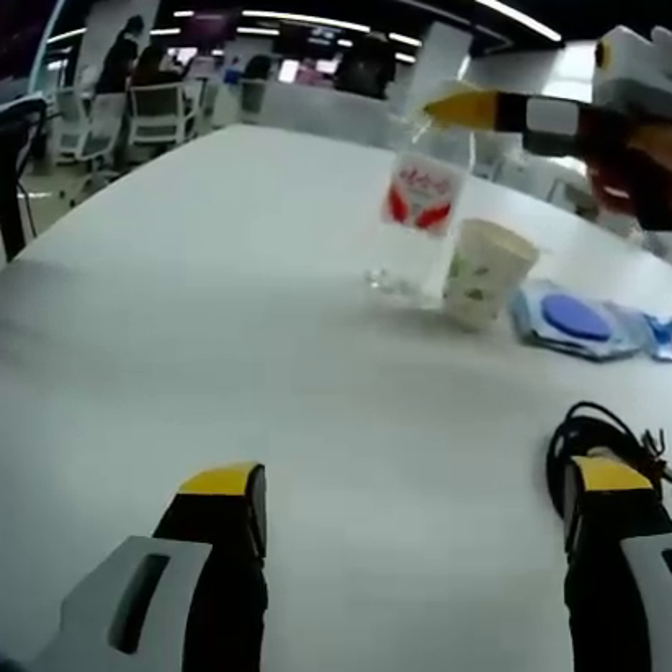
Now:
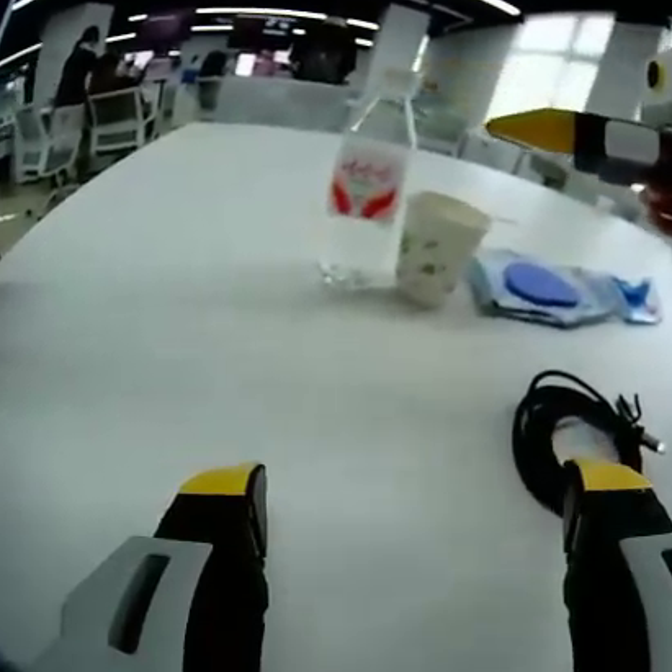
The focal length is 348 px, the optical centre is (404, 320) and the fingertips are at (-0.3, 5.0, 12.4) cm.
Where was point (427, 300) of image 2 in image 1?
[473, 323]
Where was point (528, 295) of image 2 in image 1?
[565, 326]
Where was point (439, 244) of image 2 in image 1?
[489, 271]
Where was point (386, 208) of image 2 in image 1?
[441, 221]
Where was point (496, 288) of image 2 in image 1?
[535, 318]
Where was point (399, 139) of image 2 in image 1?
[455, 159]
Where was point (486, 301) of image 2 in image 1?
[526, 330]
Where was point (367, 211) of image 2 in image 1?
[422, 221]
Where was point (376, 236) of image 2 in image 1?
[429, 250]
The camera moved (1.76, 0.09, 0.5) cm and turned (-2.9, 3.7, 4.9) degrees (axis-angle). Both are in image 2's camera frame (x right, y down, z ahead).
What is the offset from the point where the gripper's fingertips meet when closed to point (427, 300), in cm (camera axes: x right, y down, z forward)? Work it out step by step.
In image 1: (473, 323)
Lens distortion: too large to triangulate
Estimated depth ≈ 28.6 cm
Right of the camera = (x - centre x) * depth / focal length = (427 - 404) * 28.6 / 348 = 1.9 cm
Down from the camera = (y - centre y) * depth / focal length = (300 - 320) * 28.6 / 348 = -1.6 cm
From the fingertips = (right, down, depth) - fingertips = (1.9, -1.6, 28.6) - (-0.3, 5.0, 12.4) = (2.2, -6.6, 16.2) cm
If I closed now, would that point be between the fingertips? no
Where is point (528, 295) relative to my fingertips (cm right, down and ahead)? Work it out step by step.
In image 1: (565, 326)
Lens distortion: too large to triangulate
Estimated depth ≈ 34.4 cm
Right of the camera ≈ 12.9 cm
Down from the camera ≈ -2.6 cm
From the fingertips = (right, down, depth) - fingertips = (12.9, -2.6, 34.4) - (-0.3, 5.0, 12.4) = (13.2, -7.6, 22.0) cm
If I closed now, would that point be between the fingertips? no
